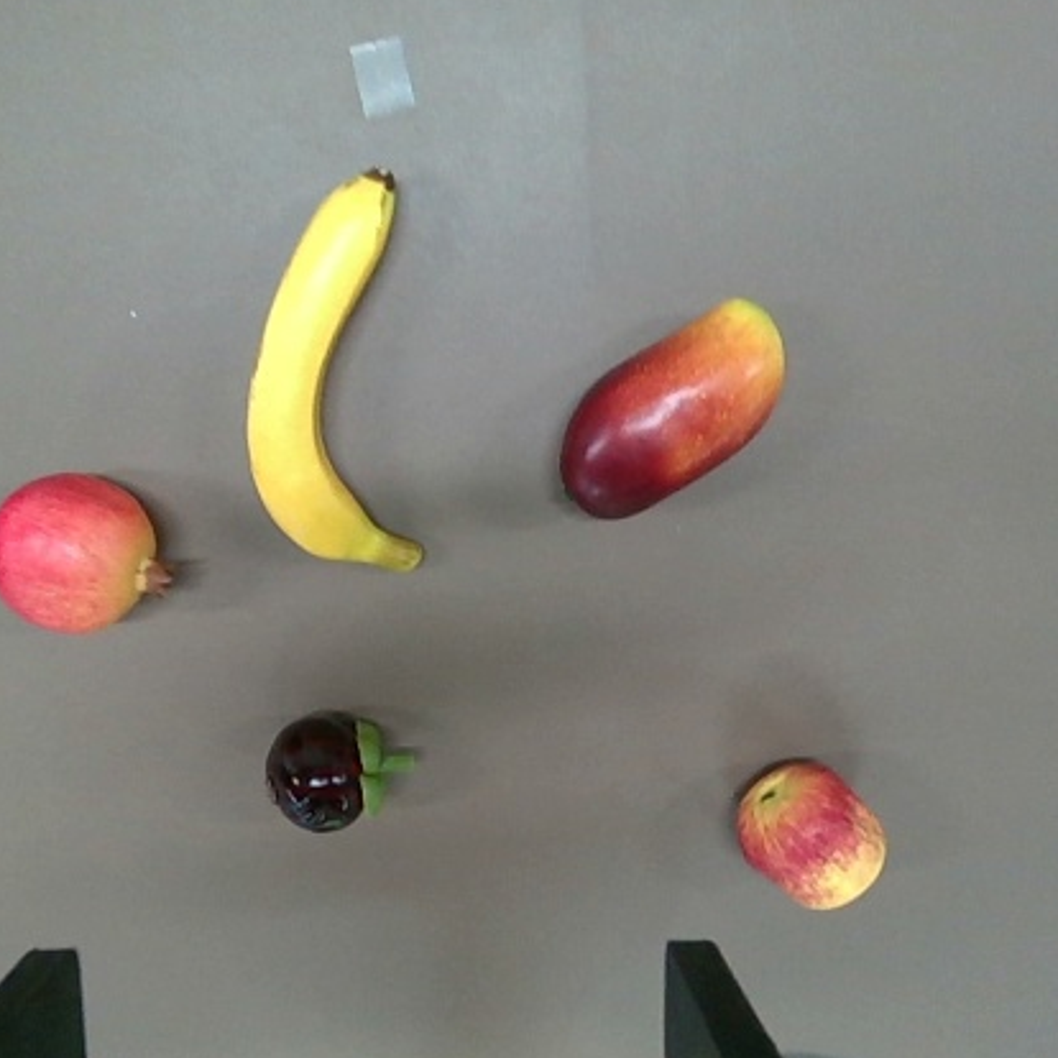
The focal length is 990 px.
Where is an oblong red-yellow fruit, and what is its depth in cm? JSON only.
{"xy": [670, 410], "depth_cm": 44.3}
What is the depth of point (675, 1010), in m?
0.146
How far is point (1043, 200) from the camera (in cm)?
46.4
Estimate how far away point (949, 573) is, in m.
0.521
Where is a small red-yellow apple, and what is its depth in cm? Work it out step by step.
Pixel: (813, 834)
Edges: (767, 878), (855, 790)
Size in pixels = √((855 − 767)² + (878 − 790)²) = 124 px
Real size ≈ 6.5 cm
Distance = focal length × real size / size in pixels = 990 × 6.5 / 124 = 51.9 cm
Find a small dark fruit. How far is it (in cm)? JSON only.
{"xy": [318, 773], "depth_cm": 50.4}
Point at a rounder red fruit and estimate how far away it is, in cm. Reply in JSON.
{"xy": [72, 550], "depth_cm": 45.2}
